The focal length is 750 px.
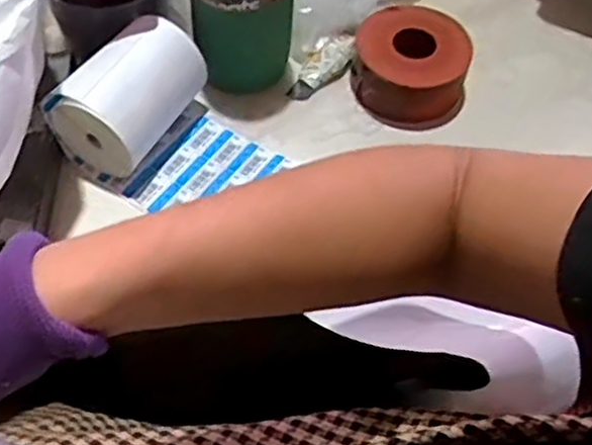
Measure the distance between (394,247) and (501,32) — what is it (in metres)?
0.41

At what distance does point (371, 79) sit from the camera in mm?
641

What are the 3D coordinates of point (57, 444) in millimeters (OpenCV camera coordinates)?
(-159, 147, 489)

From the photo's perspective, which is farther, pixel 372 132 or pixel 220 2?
pixel 372 132

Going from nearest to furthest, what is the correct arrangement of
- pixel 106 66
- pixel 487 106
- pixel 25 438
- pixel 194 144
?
pixel 25 438
pixel 106 66
pixel 194 144
pixel 487 106

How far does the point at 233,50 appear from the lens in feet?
2.06

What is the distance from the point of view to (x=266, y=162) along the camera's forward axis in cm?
62.5

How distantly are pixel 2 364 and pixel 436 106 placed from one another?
1.545ft

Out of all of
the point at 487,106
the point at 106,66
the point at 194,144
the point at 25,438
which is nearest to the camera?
the point at 25,438

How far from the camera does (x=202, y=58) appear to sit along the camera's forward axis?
60.9 cm

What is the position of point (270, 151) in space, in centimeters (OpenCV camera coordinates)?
(-2.2, -6.0, 63.2)

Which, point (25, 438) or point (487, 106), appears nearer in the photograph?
point (25, 438)

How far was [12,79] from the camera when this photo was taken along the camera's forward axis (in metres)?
0.46

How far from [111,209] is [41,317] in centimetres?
32.2

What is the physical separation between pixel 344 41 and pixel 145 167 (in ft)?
0.72

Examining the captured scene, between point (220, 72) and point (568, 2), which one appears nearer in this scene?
point (220, 72)

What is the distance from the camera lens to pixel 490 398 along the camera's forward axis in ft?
2.46

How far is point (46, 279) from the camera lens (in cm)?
29.7

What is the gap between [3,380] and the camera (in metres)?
0.29

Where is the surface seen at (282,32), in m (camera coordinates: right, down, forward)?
(-0.012, -0.162, 0.644)

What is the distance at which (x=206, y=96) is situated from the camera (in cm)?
66.3

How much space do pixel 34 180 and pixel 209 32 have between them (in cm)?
18.6

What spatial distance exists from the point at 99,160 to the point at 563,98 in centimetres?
41.8
